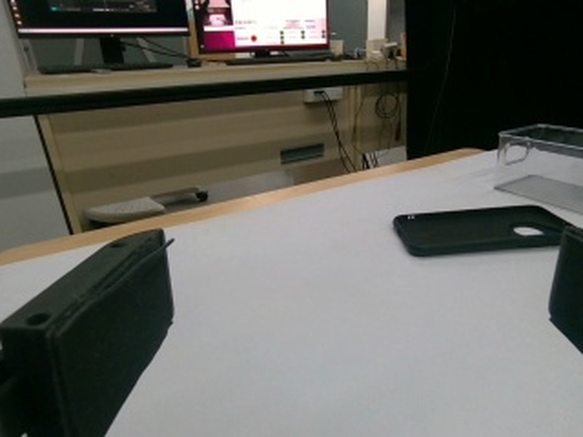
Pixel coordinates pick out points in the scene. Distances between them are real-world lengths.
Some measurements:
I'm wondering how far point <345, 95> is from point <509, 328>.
Roughly 157.4 centimeters.
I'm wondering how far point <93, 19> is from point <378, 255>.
Roughly 166.0 centimeters.
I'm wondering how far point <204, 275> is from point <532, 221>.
Roughly 33.8 centimeters.
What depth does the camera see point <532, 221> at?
Roughly 40.1 centimeters.
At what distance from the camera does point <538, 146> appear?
Roughly 43.7 centimeters.
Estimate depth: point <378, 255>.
Roughly 36.0 centimeters.
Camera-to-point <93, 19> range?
Roughly 155.4 centimeters.
